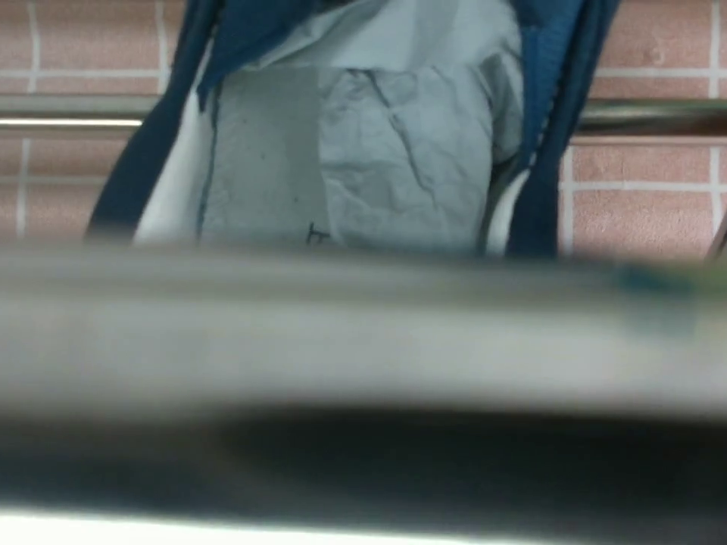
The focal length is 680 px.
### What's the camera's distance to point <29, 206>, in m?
Approximately 0.254 m.

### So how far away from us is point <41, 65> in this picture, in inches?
Approximately 10.3 in.

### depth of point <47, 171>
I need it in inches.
Approximately 10.0 in.

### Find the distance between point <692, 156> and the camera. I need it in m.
Approximately 0.229 m.

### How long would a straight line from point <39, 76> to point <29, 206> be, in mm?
Approximately 50 mm.

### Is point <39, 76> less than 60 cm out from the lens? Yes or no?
Yes.

